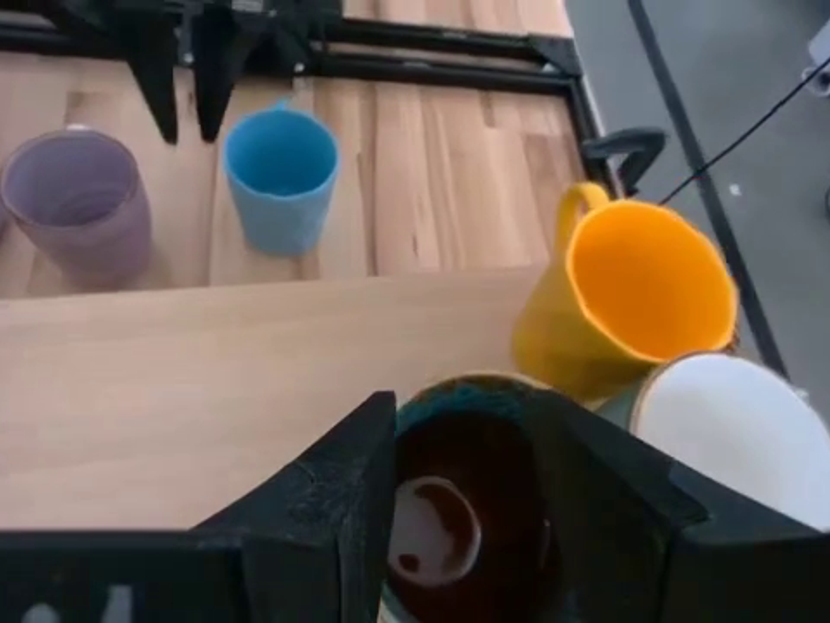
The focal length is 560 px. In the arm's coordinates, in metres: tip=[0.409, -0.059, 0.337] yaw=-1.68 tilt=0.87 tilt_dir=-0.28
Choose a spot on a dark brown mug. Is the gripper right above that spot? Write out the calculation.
Dark brown mug: pixel (464, 494)
Spot straight below the gripper: (358, 535)
Error right in the image ~ 0.049 m
Error up in the image ~ 0.018 m
Image right, in the arm's axes = (cos(yaw), sin(yaw)) = (cos(-1.68), sin(-1.68)) = (-0.109, -0.994)
Image up, in the arm's axes = (-sin(yaw), cos(yaw)) = (0.994, -0.109)
Move = error right * image right + error up * image up = 0.049 * (-0.109, -0.994) + 0.018 * (0.994, -0.109) = (0.013, -0.051) m
Goal = tip + move = (0.409, -0.059) + (0.013, -0.051) = (0.422, -0.110) m
Distance to move = sqrt(0.013**2 + (-0.051)**2) = 0.053 m
Lined up (within 0.02 m)? 0.053 >= 0.02, so no
